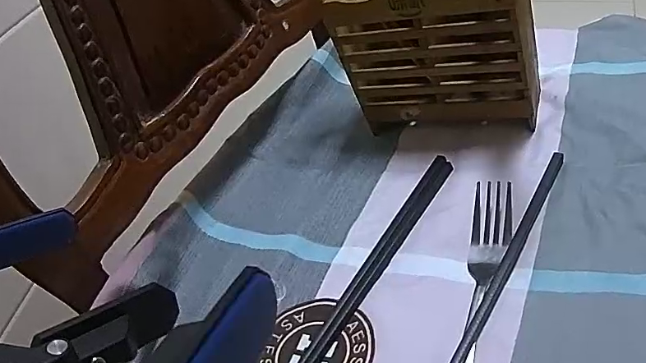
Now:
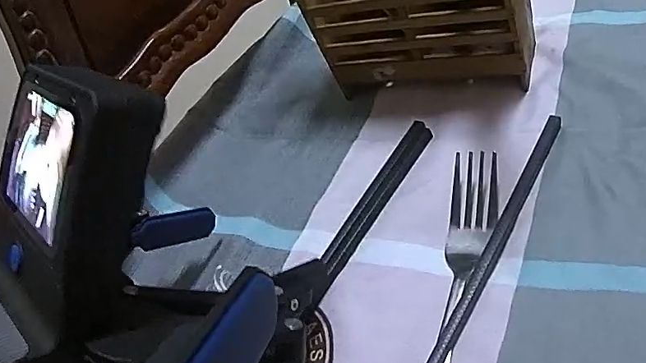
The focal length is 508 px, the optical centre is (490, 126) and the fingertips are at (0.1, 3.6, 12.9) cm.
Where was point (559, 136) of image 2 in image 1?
[562, 169]
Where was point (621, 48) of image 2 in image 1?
[615, 95]
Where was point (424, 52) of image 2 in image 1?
[446, 97]
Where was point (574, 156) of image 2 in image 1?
[575, 186]
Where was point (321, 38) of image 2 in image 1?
[355, 81]
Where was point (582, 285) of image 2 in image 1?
[584, 289]
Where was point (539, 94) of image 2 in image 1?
[544, 134]
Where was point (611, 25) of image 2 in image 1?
[606, 74]
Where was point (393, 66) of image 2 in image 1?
[418, 107]
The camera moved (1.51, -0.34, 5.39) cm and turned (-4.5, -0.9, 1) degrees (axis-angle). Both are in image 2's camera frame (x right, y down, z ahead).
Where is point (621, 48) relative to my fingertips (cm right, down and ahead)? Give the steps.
Match in image 1: (615, 95)
Lens distortion: small
Without the rotation = (615, 95) rotated by (4.5, 0.9, -1) degrees = (624, 52)
Disparity in y = 52 − 48 = 4 px, too small to triangulate
Estimated depth ≈ 33.1 cm
Right of the camera ≈ 8.8 cm
Down from the camera ≈ -5.2 cm
From the fingertips = (right, down, depth) − fingertips = (8.8, -5.2, 33.1) − (0.1, 3.6, 12.9) = (8.7, -8.8, 20.2) cm
Between the fingers? no
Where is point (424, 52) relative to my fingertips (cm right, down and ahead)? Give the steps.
Match in image 1: (446, 97)
Lens distortion: small
Without the rotation = (446, 97) rotated by (4.5, 0.9, -1) degrees = (453, 57)
Disparity in x = 453 − 424 = 29 px
Pixels from centre = 453 − 490 = -37 px
Depth = (focal length × move right − pixels from centre × move ahead) / disparity = (508 × 1.51 − (-37) × 5.39) / 29 = (767.08 − (-199.43)) / 29 = 966.51 / 29 = 33.3 cm
Right of the camera = (x − centre x) × depth / focal length = (424 − 490) × 33.3 / 508 = -4.3 cm
Down from the camera = (y − centre y) × depth / focal length = (52 − 126) × 33.3 / 508 = -4.9 cm
From the fingertips = (right, down, depth) − fingertips = (-4.3, -4.9, 33.3) − (0.1, 3.6, 12.9) = (-4.4, -8.5, 20.4) cm
Between the fingers? no
